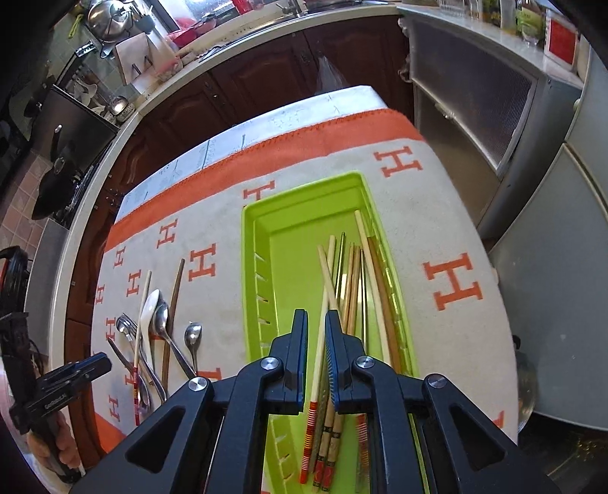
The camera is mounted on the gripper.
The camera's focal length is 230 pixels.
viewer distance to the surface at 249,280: 19.4 cm.
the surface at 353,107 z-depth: 31.1 cm.
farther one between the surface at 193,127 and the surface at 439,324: The surface at 193,127.
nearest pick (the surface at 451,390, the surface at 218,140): The surface at 451,390.
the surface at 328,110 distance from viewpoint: 32.7 cm.
